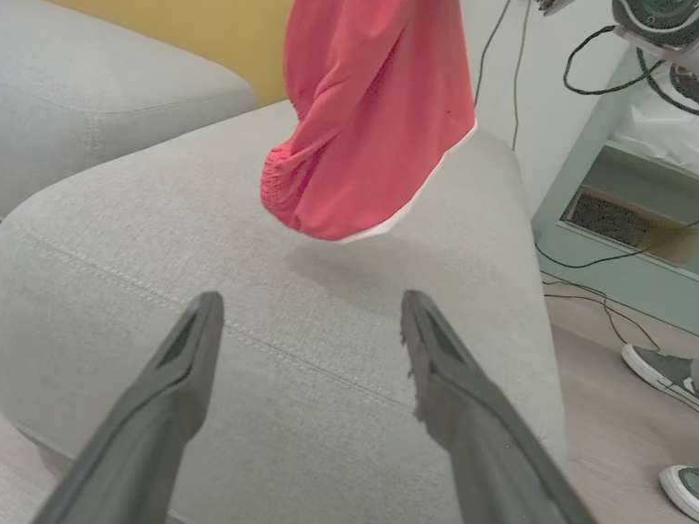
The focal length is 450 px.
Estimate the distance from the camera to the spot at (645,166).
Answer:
approximately 132.4 centimetres
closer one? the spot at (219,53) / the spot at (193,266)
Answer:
the spot at (193,266)
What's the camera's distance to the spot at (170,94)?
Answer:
approximately 77.4 centimetres
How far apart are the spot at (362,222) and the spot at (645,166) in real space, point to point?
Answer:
approximately 132.7 centimetres
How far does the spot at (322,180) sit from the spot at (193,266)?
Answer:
approximately 13.7 centimetres
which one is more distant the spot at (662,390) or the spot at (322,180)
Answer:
the spot at (662,390)
